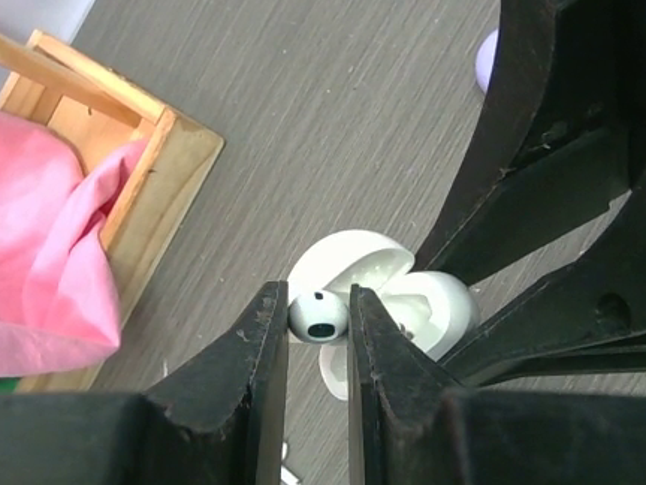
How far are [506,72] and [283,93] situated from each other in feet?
1.053

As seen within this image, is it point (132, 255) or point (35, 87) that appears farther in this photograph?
point (35, 87)

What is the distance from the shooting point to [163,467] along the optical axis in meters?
0.042

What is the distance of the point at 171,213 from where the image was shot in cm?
43.7

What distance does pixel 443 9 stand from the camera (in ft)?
1.225

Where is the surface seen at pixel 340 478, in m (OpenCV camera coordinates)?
(0.010, 0.136, 0.341)

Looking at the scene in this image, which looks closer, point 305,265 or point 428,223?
point 305,265

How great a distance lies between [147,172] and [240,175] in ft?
0.217

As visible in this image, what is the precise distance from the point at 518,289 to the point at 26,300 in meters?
0.339

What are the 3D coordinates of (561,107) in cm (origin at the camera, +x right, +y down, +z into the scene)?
(4.8, -2.7, 11.6)

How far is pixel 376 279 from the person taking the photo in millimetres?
155

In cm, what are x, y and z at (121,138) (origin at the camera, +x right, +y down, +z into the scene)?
(-17.2, -8.9, 49.9)

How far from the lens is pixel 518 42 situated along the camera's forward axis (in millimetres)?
113

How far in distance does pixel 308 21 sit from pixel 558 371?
342 millimetres

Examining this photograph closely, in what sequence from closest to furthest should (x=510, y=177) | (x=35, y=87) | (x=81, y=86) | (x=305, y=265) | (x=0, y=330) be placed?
1. (x=510, y=177)
2. (x=305, y=265)
3. (x=0, y=330)
4. (x=81, y=86)
5. (x=35, y=87)

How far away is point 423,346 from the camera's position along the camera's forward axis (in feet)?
0.486

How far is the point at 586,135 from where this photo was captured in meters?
0.129

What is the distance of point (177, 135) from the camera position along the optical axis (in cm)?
40.8

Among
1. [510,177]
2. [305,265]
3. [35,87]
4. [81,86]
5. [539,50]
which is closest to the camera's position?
[539,50]

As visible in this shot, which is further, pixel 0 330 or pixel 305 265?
pixel 0 330

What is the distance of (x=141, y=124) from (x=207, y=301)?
0.169 m

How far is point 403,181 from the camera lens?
0.362 metres

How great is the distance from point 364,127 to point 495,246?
23.6 cm
